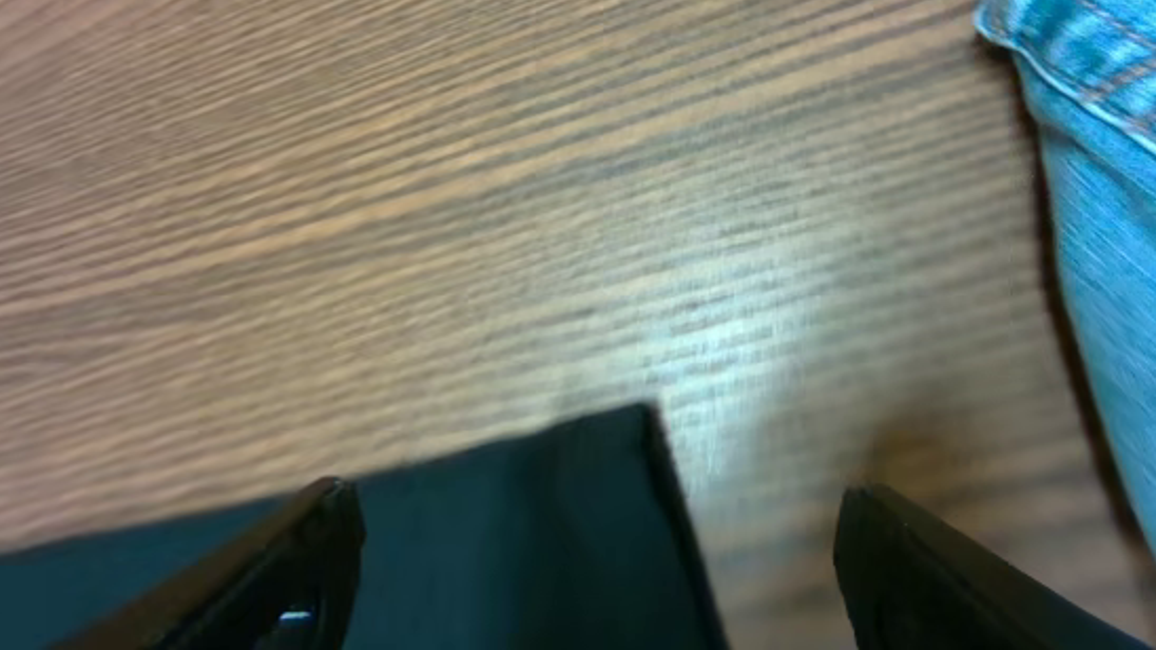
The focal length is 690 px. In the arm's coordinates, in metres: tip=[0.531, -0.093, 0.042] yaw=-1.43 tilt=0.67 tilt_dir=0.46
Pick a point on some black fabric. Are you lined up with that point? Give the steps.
Black fabric: pixel (530, 547)
Going straight down, the gripper lands at: (655, 481)
Offset right in the image ≈ -0.027 m
Offset up in the image ≈ -0.014 m
Image right, in the arm's axes = (cos(yaw), sin(yaw)) = (cos(-1.43), sin(-1.43)) = (0.140, -0.990)
Image up, in the arm's axes = (-sin(yaw), cos(yaw)) = (0.990, 0.140)
Move = offset right · image right + offset up · image up = -0.027 · (0.140, -0.990) + (-0.014) · (0.990, 0.140) = (-0.018, 0.025) m
New position = tip + move = (0.531, -0.093) + (-0.018, 0.025) = (0.513, -0.068) m
Length of the move = √((-0.018)² + 0.025²) = 0.031 m
Lined up (within 0.02 m)? 0.031 ≥ 0.02, so no
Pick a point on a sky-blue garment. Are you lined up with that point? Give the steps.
Sky-blue garment: pixel (1131, 5)
Going straight down, the gripper lands at: (655, 481)
Offset right in the image ≈ 0.082 m
Offset up in the image ≈ 0.076 m
Image right, in the arm's axes = (cos(yaw), sin(yaw)) = (cos(-1.43), sin(-1.43)) = (0.140, -0.990)
Image up, in the arm's axes = (-sin(yaw), cos(yaw)) = (0.990, 0.140)
Move = offset right · image right + offset up · image up = 0.082 · (0.140, -0.990) + 0.076 · (0.990, 0.140) = (0.087, -0.071) m
New position = tip + move = (0.531, -0.093) + (0.087, -0.071) = (0.618, -0.164) m
Length of the move = √(0.087² + (-0.071)²) = 0.112 m
Lined up (within 0.02 m)? 0.112 ≥ 0.02, so no
